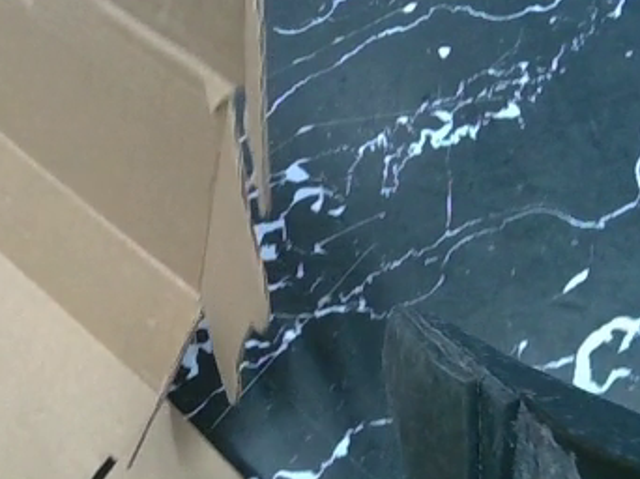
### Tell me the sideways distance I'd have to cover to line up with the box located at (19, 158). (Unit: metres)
0.062 to the left

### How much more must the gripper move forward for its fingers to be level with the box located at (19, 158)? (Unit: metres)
0.115

